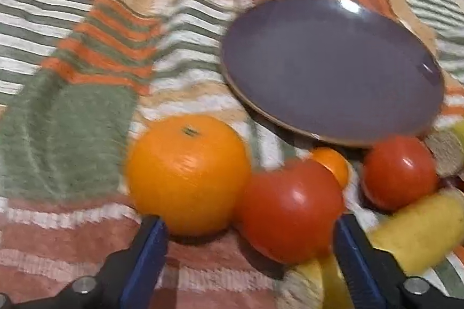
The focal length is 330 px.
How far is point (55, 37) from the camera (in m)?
0.273
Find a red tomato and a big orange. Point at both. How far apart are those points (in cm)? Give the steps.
Red tomato: at (292, 209), depth ≈ 13.3 cm
Big orange: at (190, 175), depth ≈ 14.6 cm
Offset in the image plane ≈ 4.6 cm
Depth offset = 14.6 - 13.3 = 1.3 cm
Distance = sqrt(offset in the image plane^2 + depth offset^2) = sqrt(4.6^2 + 1.3^2) = 4.8 cm
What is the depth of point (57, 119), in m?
0.201
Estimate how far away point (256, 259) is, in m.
0.162
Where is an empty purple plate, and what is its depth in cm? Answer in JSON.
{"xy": [332, 71], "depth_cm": 26.4}
